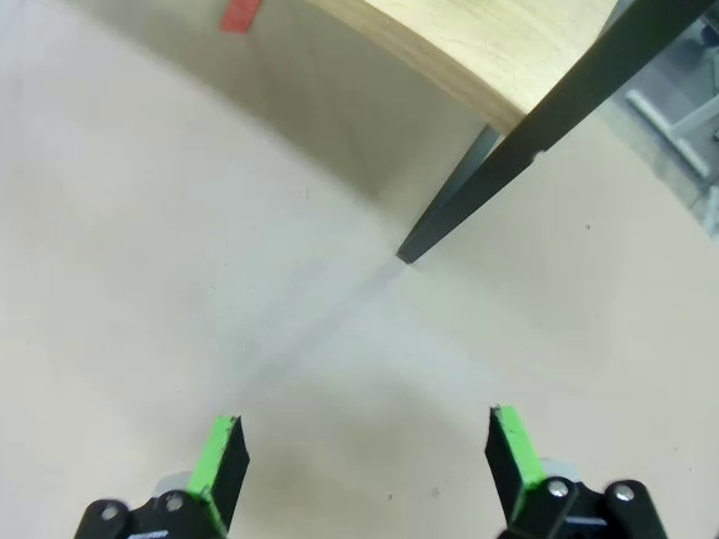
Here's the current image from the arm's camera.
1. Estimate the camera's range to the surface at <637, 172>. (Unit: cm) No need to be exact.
It's 32 cm away.
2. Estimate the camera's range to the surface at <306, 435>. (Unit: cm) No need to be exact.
It's 24 cm away.
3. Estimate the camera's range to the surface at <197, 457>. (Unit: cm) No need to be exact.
It's 23 cm away.
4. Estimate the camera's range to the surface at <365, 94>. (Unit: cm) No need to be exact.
It's 29 cm away.
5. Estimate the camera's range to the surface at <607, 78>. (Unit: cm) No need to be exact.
It's 8 cm away.
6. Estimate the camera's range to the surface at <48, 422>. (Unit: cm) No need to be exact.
It's 22 cm away.
